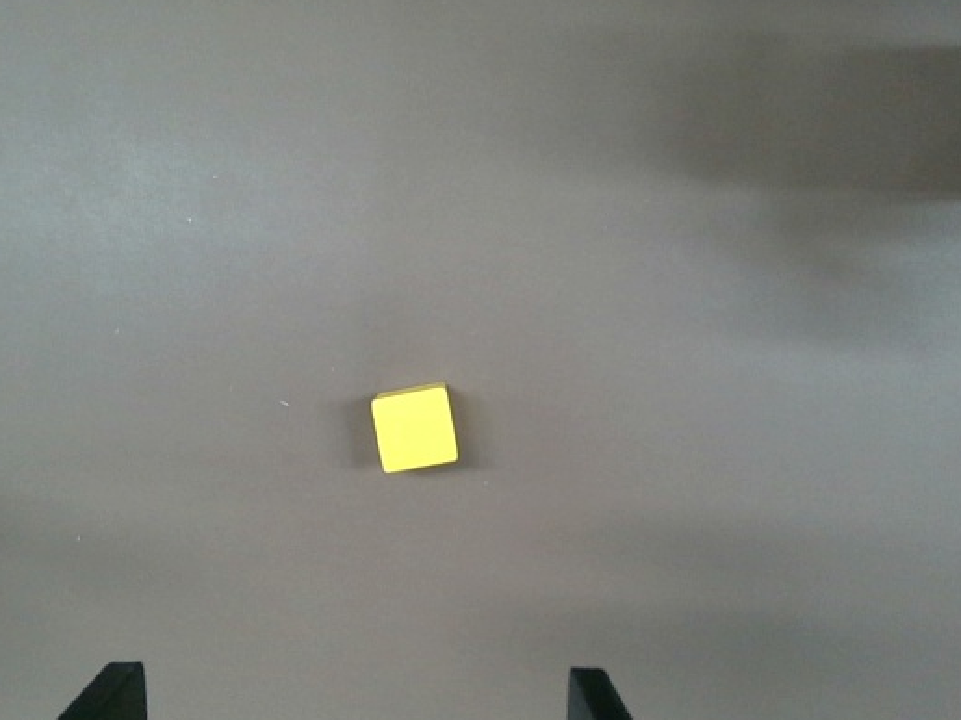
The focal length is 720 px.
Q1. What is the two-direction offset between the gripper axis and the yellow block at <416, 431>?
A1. 0.7 in right, 0.8 in up.

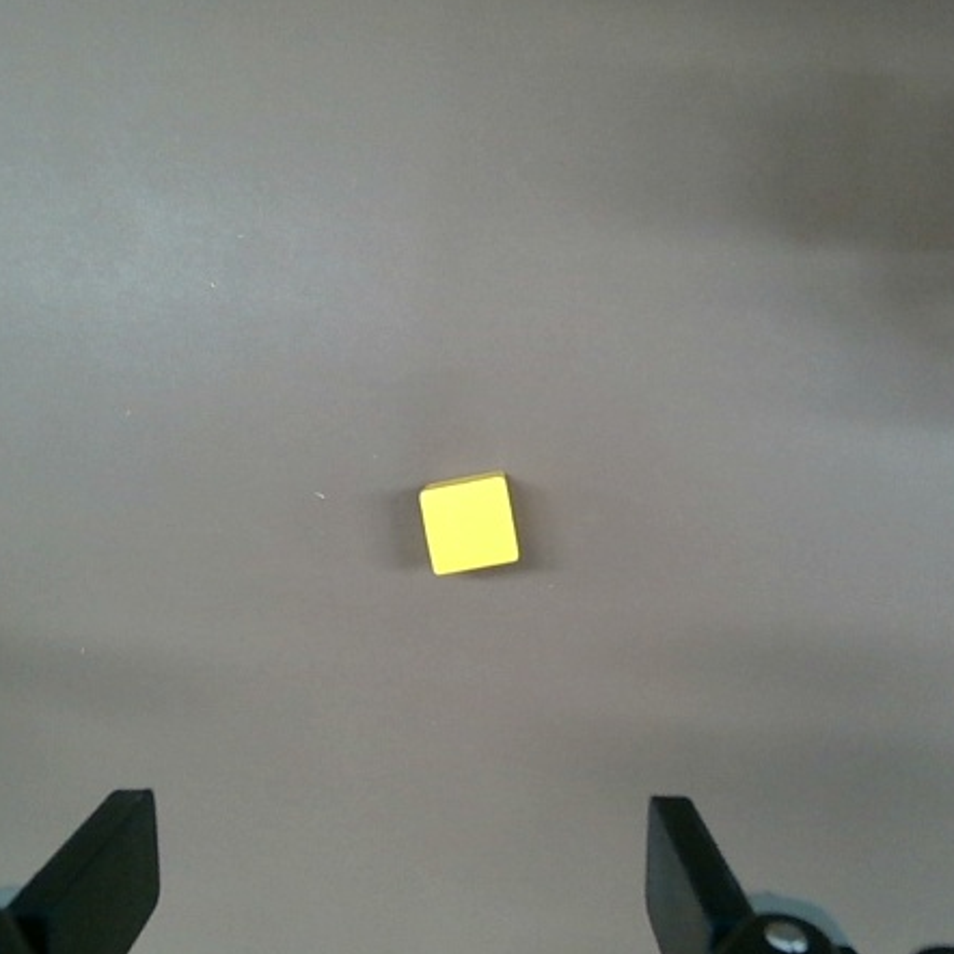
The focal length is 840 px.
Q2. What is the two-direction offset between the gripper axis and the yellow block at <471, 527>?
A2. 0.7 in right, 0.6 in up.

